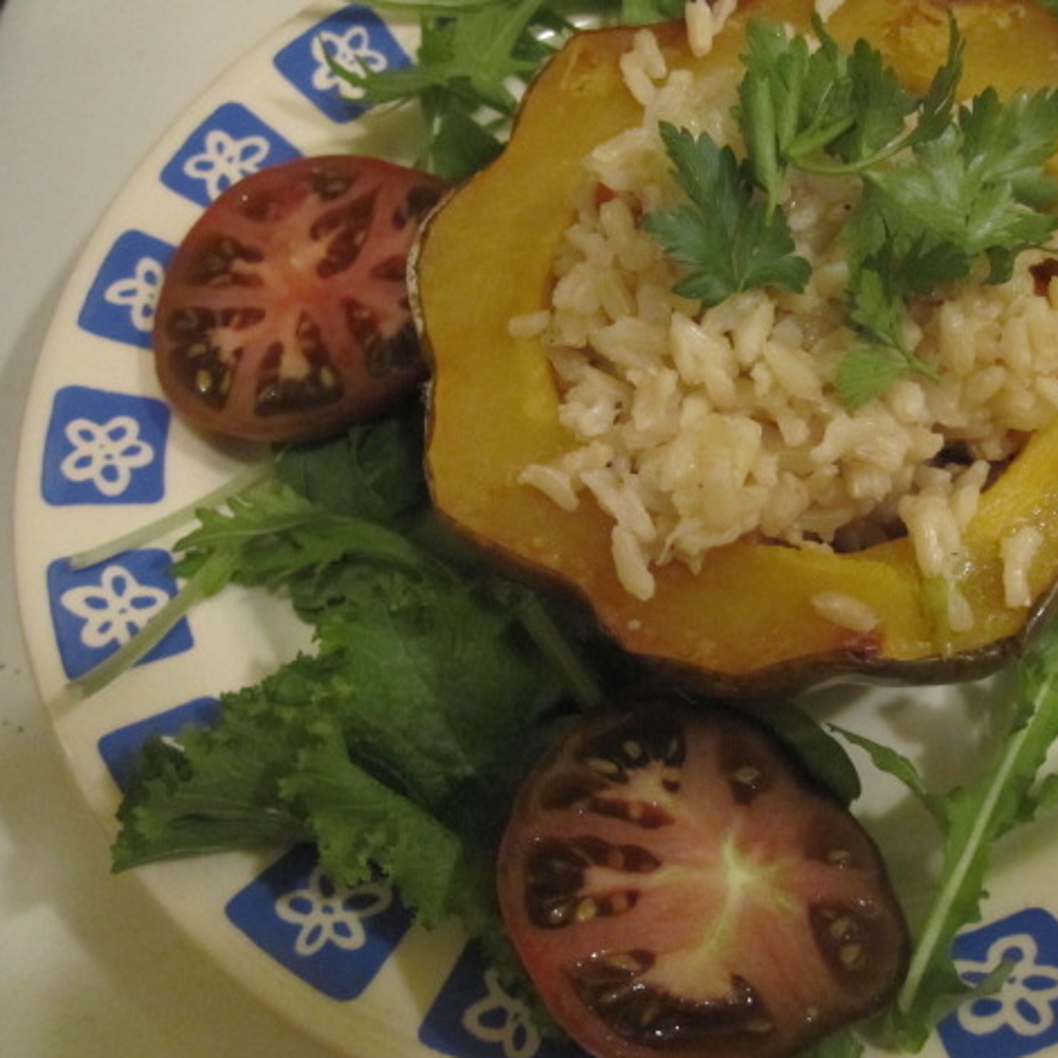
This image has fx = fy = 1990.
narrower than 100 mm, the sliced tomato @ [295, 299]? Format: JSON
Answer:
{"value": true}
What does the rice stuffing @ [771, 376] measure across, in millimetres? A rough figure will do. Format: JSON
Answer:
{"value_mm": 73}
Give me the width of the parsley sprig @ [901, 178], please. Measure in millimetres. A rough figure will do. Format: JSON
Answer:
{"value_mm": 54}
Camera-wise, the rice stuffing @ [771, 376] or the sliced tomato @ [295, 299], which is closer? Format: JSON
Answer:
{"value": "rice stuffing"}
